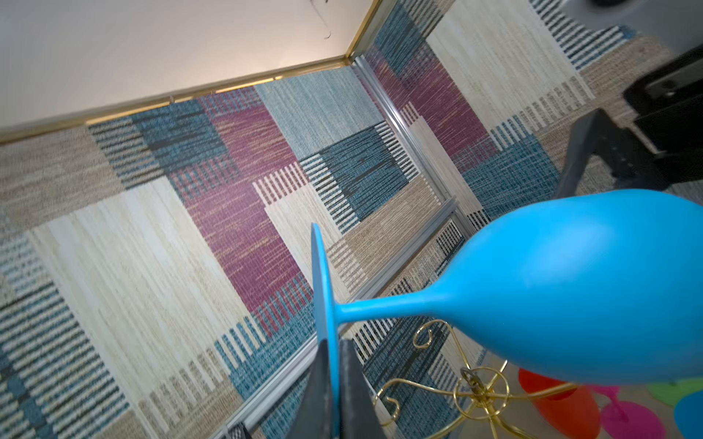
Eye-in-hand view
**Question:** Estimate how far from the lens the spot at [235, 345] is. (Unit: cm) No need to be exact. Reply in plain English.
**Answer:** From the lens, the spot at [235, 345] is about 46 centimetres away.

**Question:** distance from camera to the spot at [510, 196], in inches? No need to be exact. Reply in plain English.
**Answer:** The estimated depth of the spot at [510, 196] from the camera is 29 inches.

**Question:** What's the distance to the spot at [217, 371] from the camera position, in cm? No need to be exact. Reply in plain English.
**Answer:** The z-distance from the camera to the spot at [217, 371] is 43 centimetres.

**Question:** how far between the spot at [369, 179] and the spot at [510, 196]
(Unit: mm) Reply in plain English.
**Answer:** The segment joining the spot at [369, 179] and the spot at [510, 196] has a length of 434 millimetres.

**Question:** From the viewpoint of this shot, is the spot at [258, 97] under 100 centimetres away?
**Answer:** yes

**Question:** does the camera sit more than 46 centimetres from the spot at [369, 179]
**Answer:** yes

